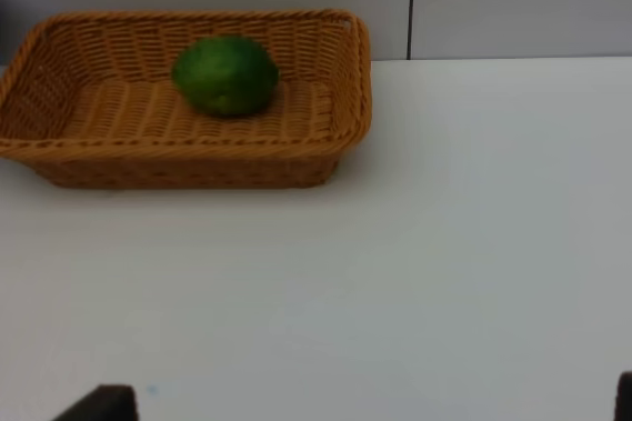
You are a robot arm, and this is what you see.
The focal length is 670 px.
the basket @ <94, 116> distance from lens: 62.6 cm.
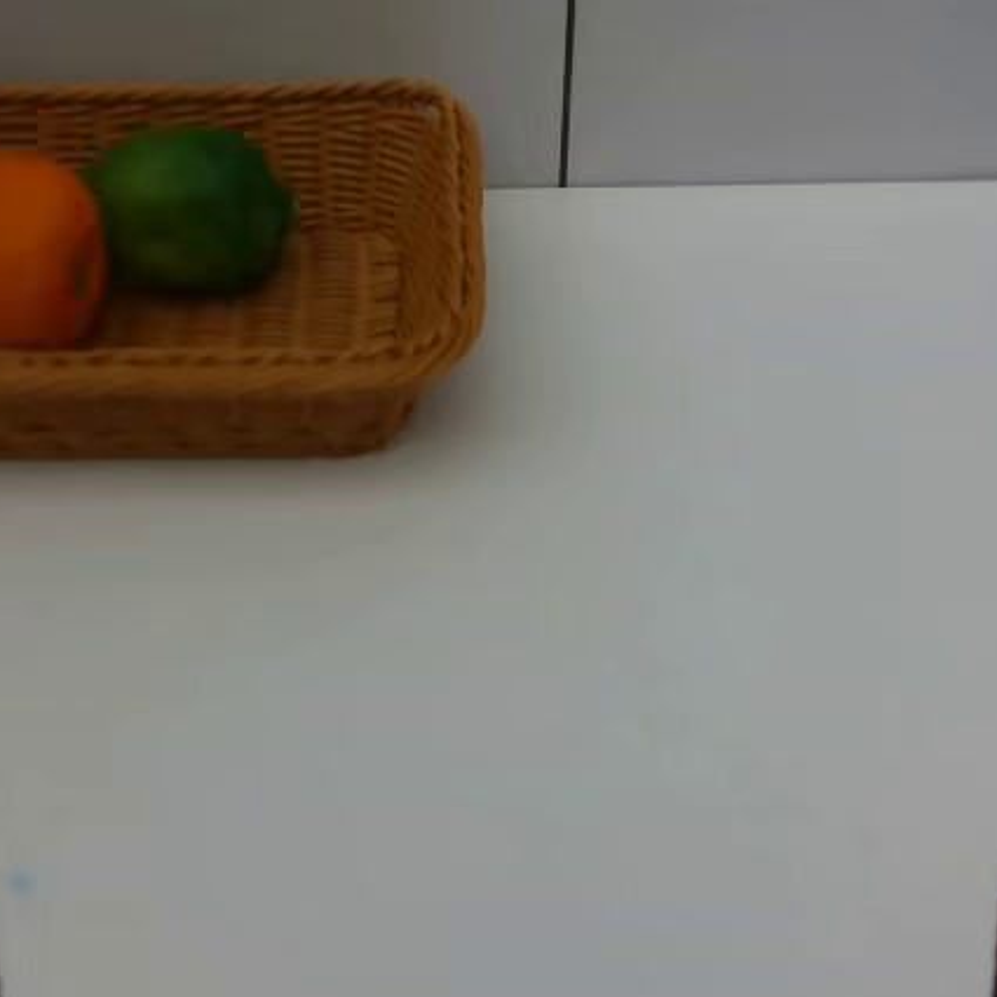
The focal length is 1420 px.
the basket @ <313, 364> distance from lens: 50.4 cm.
